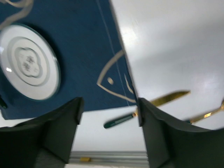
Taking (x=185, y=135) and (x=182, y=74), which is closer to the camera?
(x=185, y=135)

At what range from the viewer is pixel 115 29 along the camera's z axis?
9.20 inches

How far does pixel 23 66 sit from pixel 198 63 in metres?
0.375

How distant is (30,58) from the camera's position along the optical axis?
0.316 meters

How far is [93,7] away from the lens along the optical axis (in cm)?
23.2

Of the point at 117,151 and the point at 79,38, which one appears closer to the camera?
the point at 79,38

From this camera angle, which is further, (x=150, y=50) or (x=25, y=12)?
(x=25, y=12)

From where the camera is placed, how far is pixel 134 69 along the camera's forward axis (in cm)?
25.1

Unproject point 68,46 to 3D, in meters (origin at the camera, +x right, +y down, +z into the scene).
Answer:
(-0.094, -0.074, 0.275)

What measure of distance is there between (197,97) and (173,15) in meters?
0.140

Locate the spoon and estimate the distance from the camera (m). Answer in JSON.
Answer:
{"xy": [207, 113], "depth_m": 0.240}

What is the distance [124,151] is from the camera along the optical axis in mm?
340

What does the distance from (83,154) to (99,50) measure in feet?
1.031

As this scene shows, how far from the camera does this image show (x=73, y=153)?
1.353ft

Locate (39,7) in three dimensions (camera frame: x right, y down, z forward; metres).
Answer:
(-0.148, -0.147, 0.263)

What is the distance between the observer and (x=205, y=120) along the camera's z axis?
245 mm

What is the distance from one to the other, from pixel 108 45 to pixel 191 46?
134 millimetres

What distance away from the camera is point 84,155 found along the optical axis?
399 mm
